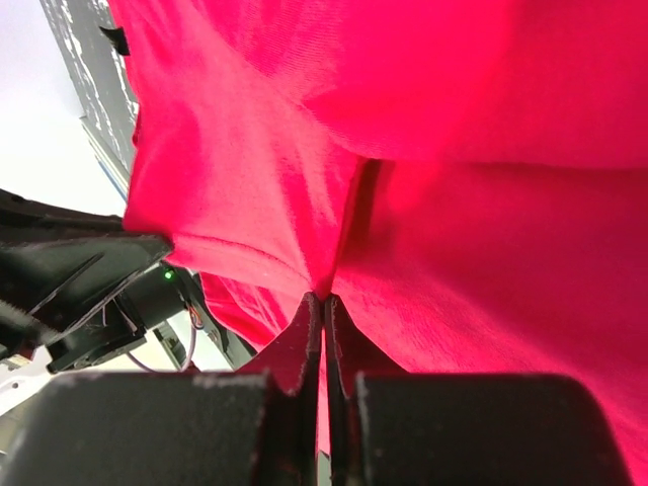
The vector from the surface at (x=395, y=262) to the surface at (x=403, y=44) has a length of 7 cm.
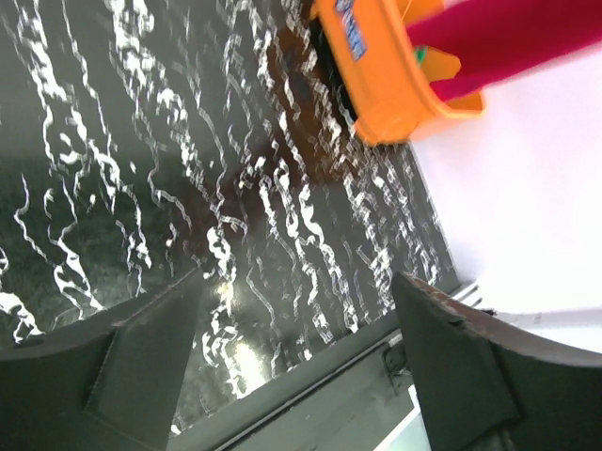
The vector from the surface at (x=252, y=398) to the surface at (x=232, y=415) has a length of 3 cm.
